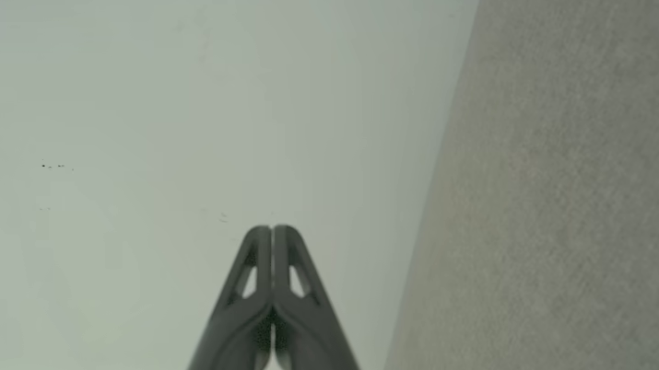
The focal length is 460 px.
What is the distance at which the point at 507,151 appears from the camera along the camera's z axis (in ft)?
0.948

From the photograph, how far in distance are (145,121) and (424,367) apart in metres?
0.457

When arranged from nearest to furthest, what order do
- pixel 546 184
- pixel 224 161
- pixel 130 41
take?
pixel 546 184 < pixel 130 41 < pixel 224 161

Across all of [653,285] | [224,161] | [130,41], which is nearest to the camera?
[653,285]

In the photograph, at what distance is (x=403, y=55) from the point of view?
0.572 meters

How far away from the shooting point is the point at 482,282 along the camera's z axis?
31.2 centimetres

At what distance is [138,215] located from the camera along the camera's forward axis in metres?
0.675

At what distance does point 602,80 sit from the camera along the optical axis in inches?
8.26

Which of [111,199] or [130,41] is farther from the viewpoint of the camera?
[111,199]

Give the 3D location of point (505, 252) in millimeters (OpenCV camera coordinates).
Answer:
(105, 41, 284)

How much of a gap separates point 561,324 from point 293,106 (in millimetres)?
437

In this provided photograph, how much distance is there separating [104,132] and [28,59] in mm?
129

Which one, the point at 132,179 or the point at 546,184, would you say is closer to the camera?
the point at 546,184

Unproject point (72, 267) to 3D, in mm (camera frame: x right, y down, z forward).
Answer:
(-447, 142, 723)

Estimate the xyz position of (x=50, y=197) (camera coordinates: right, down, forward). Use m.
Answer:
(-0.432, 0.017, 0.644)

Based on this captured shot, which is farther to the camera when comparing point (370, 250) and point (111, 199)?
point (370, 250)

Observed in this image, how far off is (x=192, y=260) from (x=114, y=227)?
13.6cm

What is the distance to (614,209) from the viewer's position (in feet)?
0.652

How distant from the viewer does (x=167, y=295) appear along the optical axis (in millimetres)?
774

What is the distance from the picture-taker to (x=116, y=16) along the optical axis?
0.515 metres

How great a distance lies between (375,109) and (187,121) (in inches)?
9.88

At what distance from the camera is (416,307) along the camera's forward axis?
0.456m

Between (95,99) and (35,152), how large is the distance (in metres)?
0.135
